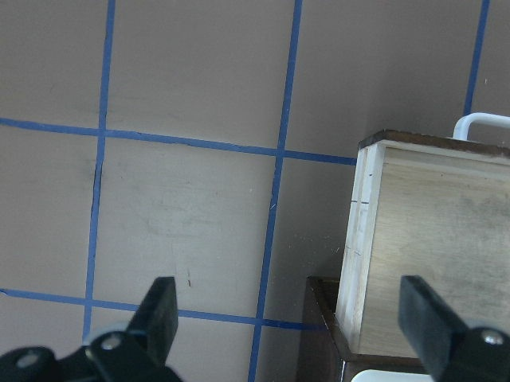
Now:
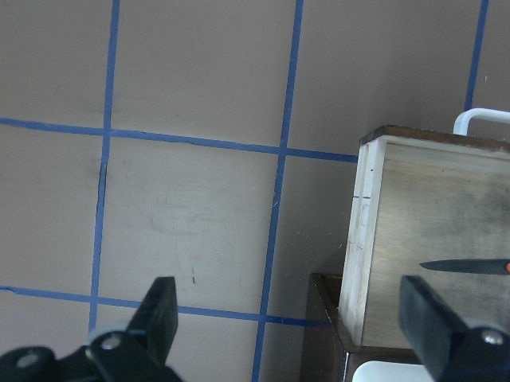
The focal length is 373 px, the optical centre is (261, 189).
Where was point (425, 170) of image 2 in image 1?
[424, 175]
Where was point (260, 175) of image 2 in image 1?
[258, 177]
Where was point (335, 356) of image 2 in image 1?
[331, 363]
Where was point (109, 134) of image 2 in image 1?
[104, 134]
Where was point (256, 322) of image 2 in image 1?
[252, 326]
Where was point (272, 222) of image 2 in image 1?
[269, 225]
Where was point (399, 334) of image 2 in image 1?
[397, 340]
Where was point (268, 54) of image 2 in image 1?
[267, 55]
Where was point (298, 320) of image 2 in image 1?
[294, 323]
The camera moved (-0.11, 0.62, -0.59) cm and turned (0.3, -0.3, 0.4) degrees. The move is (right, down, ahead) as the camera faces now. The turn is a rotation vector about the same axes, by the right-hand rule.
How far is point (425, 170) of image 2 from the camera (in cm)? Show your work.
In image 1: (424, 175)
Lens distortion: small
Corrected for the turn = (424, 175) rotated by (-0.3, 0.3, -0.4) degrees = (426, 176)
Disparity in y = 176 - 170 = 6 px, too small to triangulate
Estimated depth: about 38.9 cm
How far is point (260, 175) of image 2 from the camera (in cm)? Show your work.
In image 1: (258, 177)
Lens distortion: small
Corrected for the turn = (258, 177) rotated by (-0.3, 0.3, -0.4) degrees = (260, 179)
Disparity in y = 179 - 175 = 4 px, too small to triangulate
Estimated depth: about 50.9 cm
